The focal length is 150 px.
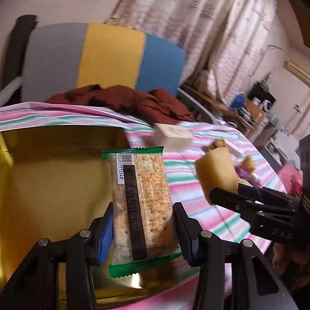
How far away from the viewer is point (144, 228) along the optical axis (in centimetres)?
9.4

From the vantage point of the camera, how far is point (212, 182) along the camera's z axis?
6.21 inches

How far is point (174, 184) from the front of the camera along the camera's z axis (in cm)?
29.3

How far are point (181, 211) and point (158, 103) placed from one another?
1.416 ft

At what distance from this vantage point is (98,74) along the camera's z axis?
75.5 cm

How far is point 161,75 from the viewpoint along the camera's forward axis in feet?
3.162

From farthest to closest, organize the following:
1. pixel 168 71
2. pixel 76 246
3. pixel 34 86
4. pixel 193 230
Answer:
pixel 168 71 > pixel 34 86 > pixel 193 230 > pixel 76 246

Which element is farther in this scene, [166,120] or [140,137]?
[166,120]

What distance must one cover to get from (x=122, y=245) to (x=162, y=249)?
0.095 ft

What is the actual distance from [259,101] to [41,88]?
2.854 metres

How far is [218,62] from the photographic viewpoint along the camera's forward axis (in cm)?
112.4

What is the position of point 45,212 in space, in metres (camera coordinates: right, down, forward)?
(-0.161, 0.082, 0.159)

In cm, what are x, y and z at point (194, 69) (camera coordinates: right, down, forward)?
(38.6, -83.4, 120.9)

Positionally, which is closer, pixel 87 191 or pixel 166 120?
pixel 87 191

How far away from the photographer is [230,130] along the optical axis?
751mm

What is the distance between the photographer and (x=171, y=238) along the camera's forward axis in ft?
0.309

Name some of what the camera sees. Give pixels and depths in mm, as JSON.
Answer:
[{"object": "cracker packet", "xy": [142, 198], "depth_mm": 108}, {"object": "dark red cloth", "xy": [129, 100], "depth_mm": 421}, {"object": "gold box", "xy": [29, 181], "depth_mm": 177}]

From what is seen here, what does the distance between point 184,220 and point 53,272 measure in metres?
0.088
